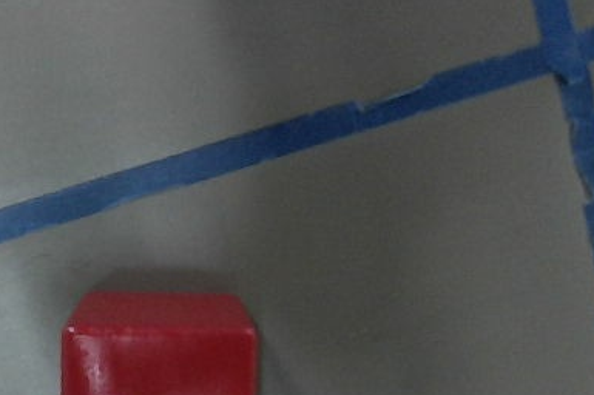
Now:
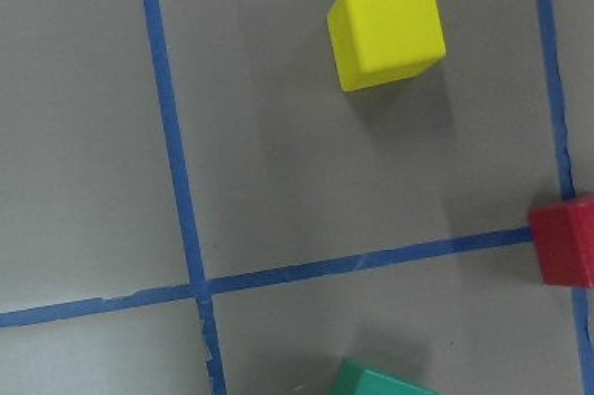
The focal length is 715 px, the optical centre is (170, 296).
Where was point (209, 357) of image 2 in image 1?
[589, 196]
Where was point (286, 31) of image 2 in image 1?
out of view
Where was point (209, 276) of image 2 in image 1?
[582, 25]
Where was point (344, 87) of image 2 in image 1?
out of view
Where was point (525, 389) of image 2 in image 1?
out of view
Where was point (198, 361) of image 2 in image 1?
[566, 208]
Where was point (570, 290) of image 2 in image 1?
out of view
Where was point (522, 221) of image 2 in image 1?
out of view
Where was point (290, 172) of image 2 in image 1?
out of view
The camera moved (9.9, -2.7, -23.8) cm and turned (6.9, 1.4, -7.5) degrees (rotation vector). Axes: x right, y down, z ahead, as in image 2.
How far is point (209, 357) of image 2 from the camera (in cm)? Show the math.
Match in image 1: (589, 196)
Lens distortion: small
With the camera's turn undone = (589, 196) rotated by (-6.9, -1.4, 7.5) degrees = (568, 336)
Parallax in x = 568 - 209 = 359 px
Pixels from centre = 568 - 170 = 398 px
Depth = (focal length * move right - pixels from centre * move ahead) / parallax = (715 * 9.9 - 398 * (-23.8)) / 359 = (7078.5 - (-9472.4)) / 359 = 16550.9 / 359 = 46.1 cm
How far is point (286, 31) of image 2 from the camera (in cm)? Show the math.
Match in image 1: out of view, so can't triangulate
Estimated depth ≈ 44.9 cm
